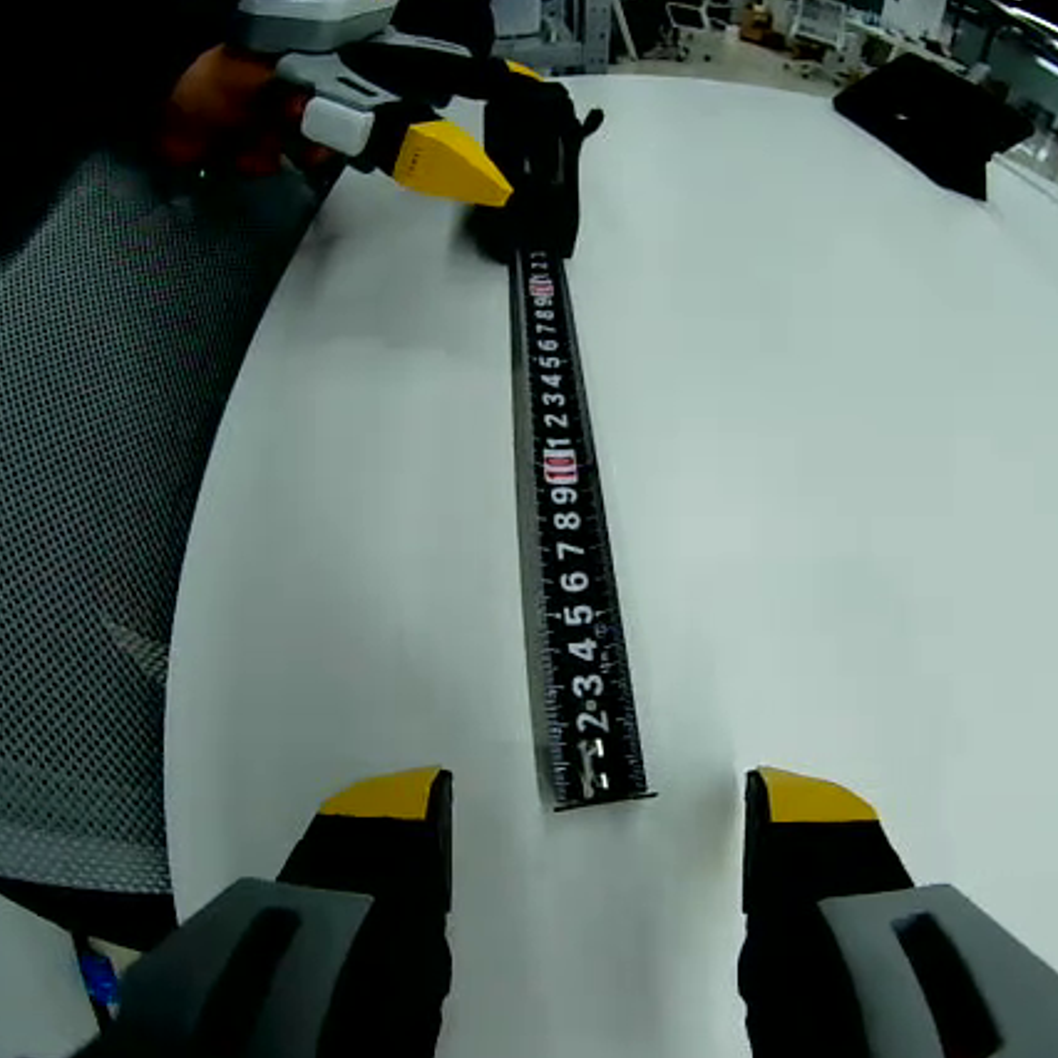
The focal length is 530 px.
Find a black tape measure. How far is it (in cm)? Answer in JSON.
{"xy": [584, 709], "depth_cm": 13.0}
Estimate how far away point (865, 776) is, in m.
0.130
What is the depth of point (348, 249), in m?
0.259
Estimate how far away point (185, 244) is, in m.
0.208
